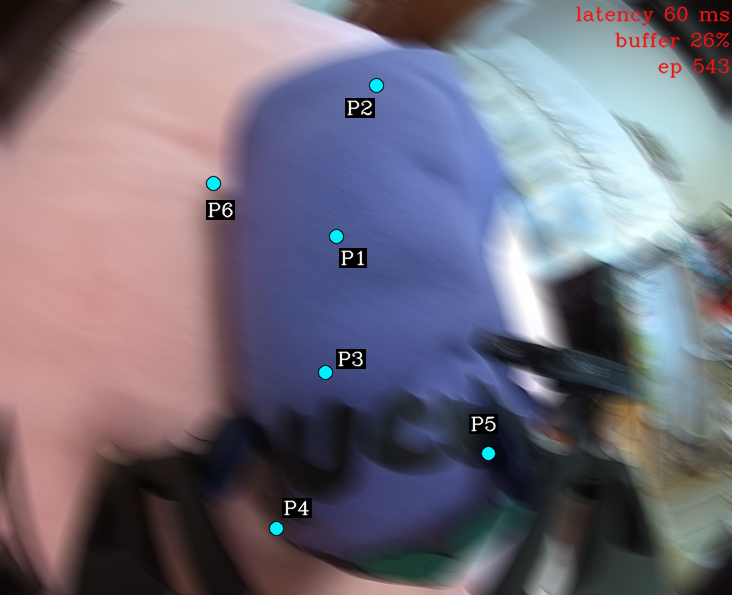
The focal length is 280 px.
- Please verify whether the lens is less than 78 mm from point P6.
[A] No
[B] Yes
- A
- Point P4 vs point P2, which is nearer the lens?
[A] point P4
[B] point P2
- B
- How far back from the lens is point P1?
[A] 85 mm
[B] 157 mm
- A
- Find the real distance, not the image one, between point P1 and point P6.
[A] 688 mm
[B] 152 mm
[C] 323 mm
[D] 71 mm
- B
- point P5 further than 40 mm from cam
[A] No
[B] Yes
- B
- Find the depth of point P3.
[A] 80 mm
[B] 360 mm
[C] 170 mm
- A
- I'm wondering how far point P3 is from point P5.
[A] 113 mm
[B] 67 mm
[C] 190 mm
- B
